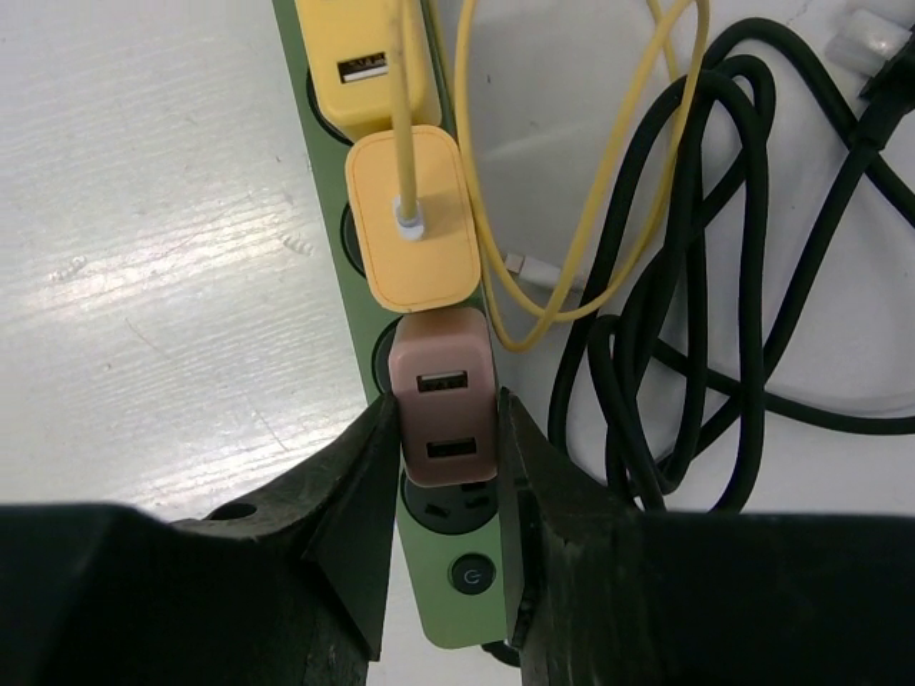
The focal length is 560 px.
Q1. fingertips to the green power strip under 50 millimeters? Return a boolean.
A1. False

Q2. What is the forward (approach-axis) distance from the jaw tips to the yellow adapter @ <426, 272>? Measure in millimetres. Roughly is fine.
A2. ~16 millimeters

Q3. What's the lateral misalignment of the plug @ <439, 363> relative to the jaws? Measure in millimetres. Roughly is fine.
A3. Left by 2 millimeters

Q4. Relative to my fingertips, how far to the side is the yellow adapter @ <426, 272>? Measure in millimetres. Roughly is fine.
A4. Left by 5 millimeters

